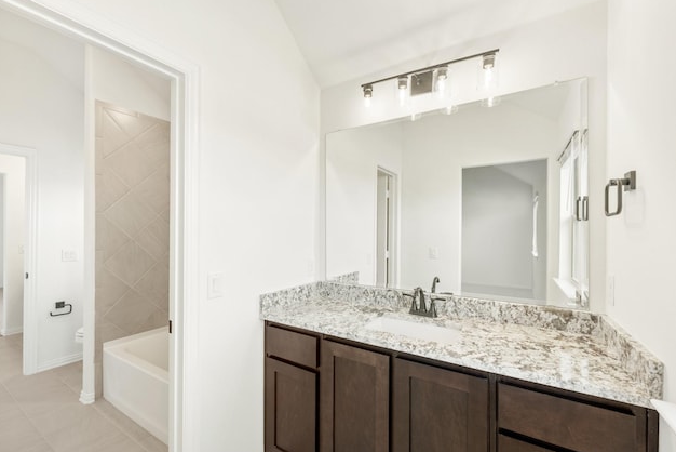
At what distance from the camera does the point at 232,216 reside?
1.66 m

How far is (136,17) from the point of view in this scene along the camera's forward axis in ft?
4.11

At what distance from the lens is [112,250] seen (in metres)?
2.68

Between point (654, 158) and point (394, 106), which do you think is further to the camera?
point (394, 106)

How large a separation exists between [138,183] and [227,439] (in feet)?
7.77

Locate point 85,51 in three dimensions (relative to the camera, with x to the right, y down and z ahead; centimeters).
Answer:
(-209, -144, 254)

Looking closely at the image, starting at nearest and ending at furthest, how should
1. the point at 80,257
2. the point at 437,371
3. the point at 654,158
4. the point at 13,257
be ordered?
the point at 654,158
the point at 437,371
the point at 80,257
the point at 13,257

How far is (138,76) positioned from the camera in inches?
112

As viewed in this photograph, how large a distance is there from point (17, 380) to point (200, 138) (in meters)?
3.16

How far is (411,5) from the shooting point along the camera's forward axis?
1713 millimetres

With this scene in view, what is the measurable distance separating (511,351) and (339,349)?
29.7 inches

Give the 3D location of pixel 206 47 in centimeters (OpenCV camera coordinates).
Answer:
(-66, -89, 154)

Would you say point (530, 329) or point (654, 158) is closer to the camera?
point (654, 158)

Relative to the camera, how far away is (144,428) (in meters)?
2.19

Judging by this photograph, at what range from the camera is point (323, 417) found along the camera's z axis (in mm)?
1575

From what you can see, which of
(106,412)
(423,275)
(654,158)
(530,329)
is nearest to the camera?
(654,158)

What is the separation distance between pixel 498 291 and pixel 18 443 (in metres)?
3.11

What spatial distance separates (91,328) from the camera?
2514 millimetres

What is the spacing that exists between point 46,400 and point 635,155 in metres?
4.01

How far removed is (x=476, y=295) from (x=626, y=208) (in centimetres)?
81

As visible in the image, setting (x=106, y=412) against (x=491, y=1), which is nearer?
(x=491, y=1)

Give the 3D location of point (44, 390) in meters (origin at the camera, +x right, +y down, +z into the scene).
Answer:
(-2.50, 1.41, 2.63)

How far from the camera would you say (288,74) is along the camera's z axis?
203 centimetres
